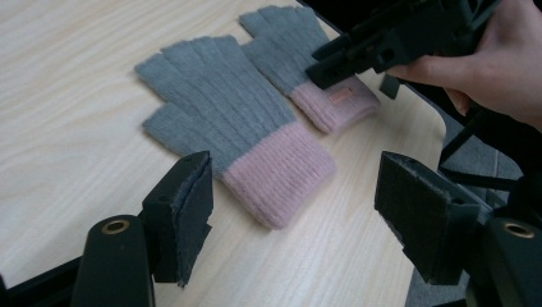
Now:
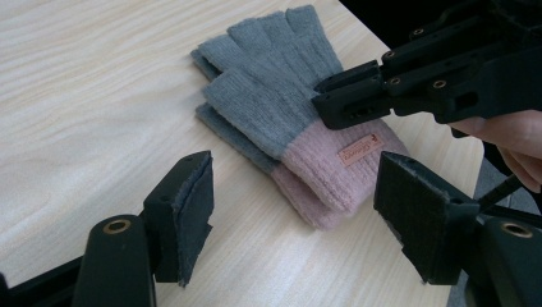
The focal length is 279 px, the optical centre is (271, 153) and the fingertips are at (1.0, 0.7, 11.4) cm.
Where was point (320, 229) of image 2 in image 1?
[274, 228]
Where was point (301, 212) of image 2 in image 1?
[254, 214]
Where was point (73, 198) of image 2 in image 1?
[18, 228]
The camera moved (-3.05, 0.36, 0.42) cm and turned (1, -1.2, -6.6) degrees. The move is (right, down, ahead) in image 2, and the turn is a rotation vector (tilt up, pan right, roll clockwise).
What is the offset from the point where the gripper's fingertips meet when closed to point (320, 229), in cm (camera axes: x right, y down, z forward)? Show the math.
Match in image 1: (274, 228)
Lens distortion: small
With the camera's turn undone = (274, 228) rotated by (-1, 1.2, 6.6) degrees = (271, 233)
Disparity in x = 271 − 320 = -49 px
Pixels from centre = 271 − 271 = 0 px
Depth = (focal length × move right − pixels from centre × move ahead) ÷ disparity = (279 × (-3.05) − 0 × 0.42) ÷ (-49) = (-850.95 − 0) ÷ (-49) = -850.95 ÷ (-49) = 17.4 cm
Right of the camera = (x − centre x) × depth ÷ focal length = (320 − 271) × 17.4 ÷ 279 = 3.1 cm
Down from the camera = (y − centre y) × depth ÷ focal length = (229 − 153) × 17.4 ÷ 279 = 4.7 cm
Offset = (right, down, depth) − fingertips = (3.1, 4.7, 17.4) − (1.0, 0.7, 11.4) = (2.1, 4.0, 6.0) cm
Between the fingers? no
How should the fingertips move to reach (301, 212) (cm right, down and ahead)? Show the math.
Match in image 1: (254, 214)
Lens distortion: small
With the camera's turn undone = (254, 214) rotated by (-1, 1.2, 6.6) degrees = (253, 217)
Disparity in x = 253 − 301 = -48 px
Pixels from centre = 253 − 271 = -18 px
Depth = (focal length × move right − pixels from centre × move ahead) ÷ disparity = (279 × (-3.05) − (-18) × 0.42) ÷ (-48) = (-850.95 − (-7.56)) ÷ (-48) = -843.39 ÷ (-48) = 17.6 cm
Right of the camera = (x − centre x) × depth ÷ focal length = (301 − 271) × 17.6 ÷ 279 = 1.9 cm
Down from the camera = (y − centre y) × depth ÷ focal length = (212 − 153) × 17.6 ÷ 279 = 3.7 cm
Offset = (right, down, depth) − fingertips = (1.9, 3.7, 17.6) − (1.0, 0.7, 11.4) = (0.9, 3.0, 6.2) cm
Between the fingers? no
